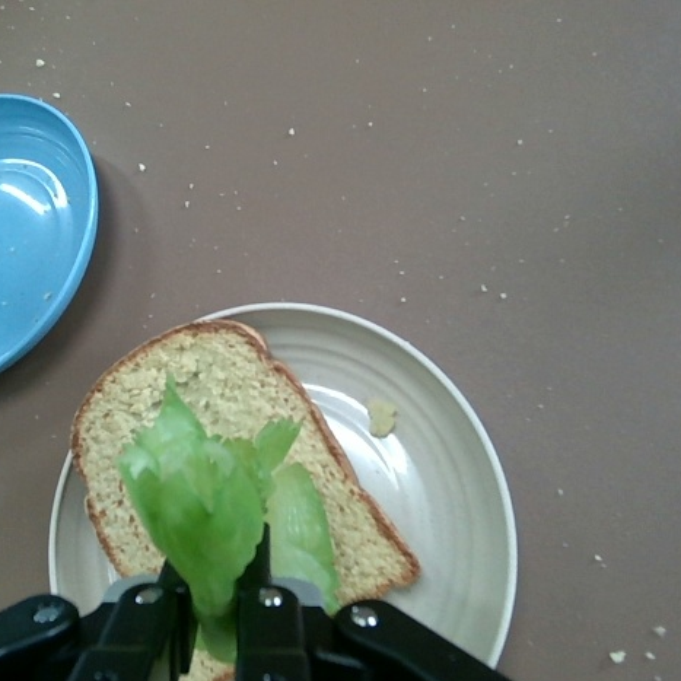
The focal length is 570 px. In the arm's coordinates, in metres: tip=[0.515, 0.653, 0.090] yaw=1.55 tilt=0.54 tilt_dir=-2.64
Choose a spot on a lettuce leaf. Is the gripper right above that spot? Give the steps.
Lettuce leaf: pixel (209, 503)
Where the gripper would land: (300, 555)
Offset right in the image: about 0.016 m (measured parallel to the ground, though from here the point appears left of the landing spot)
Offset up in the image: about 0.011 m
Image right, in the arm's axes = (cos(yaw), sin(yaw)) = (cos(1.55), sin(1.55)) = (0.021, 1.000)
Image up, in the arm's axes = (-sin(yaw), cos(yaw)) = (-1.000, 0.021)
Move = offset right * image right + offset up * image up = 0.016 * (0.021, 1.000) + 0.011 * (-1.000, 0.021) = (-0.011, 0.016) m
New position = tip + move = (0.515, 0.653) + (-0.011, 0.016) = (0.504, 0.669) m
Distance to move = sqrt((-0.011)^2 + 0.016^2) = 0.019 m
Lined up (within 0.02 m)? 0.019 < 0.02, so yes
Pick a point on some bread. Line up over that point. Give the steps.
Bread: pixel (218, 382)
Where the gripper would land: (300, 555)
Offset right in the image: about -0.026 m
Offset up in the image: about 0.073 m
Image right, in the arm's axes = (cos(yaw), sin(yaw)) = (cos(1.55), sin(1.55)) = (0.021, 1.000)
Image up, in the arm's axes = (-sin(yaw), cos(yaw)) = (-1.000, 0.021)
Move = offset right * image right + offset up * image up = -0.026 * (0.021, 1.000) + 0.073 * (-1.000, 0.021) = (-0.074, -0.024) m
New position = tip + move = (0.515, 0.653) + (-0.074, -0.024) = (0.441, 0.629) m
Distance to move = sqrt((-0.074)^2 + (-0.024)^2) = 0.078 m
Lined up before the move (within 0.02 m)? 0.078 >= 0.02, so no
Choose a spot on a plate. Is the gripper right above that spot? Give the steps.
Plate: pixel (442, 454)
Where the gripper would land: (300, 555)
Offset right in the image: about 0.065 m
Offset up in the image: about 0.039 m
Image right, in the arm's axes = (cos(yaw), sin(yaw)) = (cos(1.55), sin(1.55)) = (0.021, 1.000)
Image up, in the arm's axes = (-sin(yaw), cos(yaw)) = (-1.000, 0.021)
Move = offset right * image right + offset up * image up = 0.065 * (0.021, 1.000) + 0.039 * (-1.000, 0.021) = (-0.038, 0.066) m
New position = tip + move = (0.515, 0.653) + (-0.038, 0.066) = (0.477, 0.719) m
Distance to move = sqrt((-0.038)^2 + 0.066^2) = 0.076 m
Lined up (within 0.02 m)? 0.076 >= 0.02, so no
